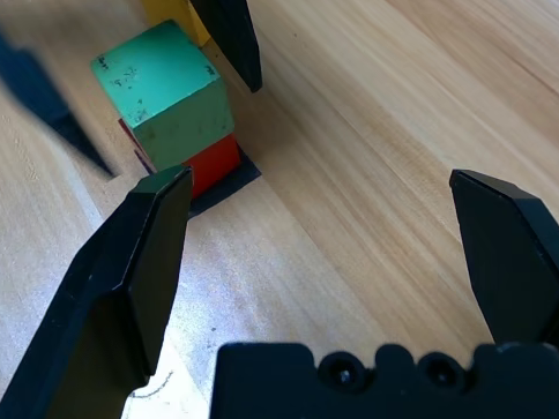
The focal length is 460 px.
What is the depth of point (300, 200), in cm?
23.8
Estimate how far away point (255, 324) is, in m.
0.21
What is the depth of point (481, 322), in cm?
20.2
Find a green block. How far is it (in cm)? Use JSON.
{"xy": [164, 92], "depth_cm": 18.4}
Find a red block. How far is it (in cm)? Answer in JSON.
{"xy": [211, 165], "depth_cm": 23.1}
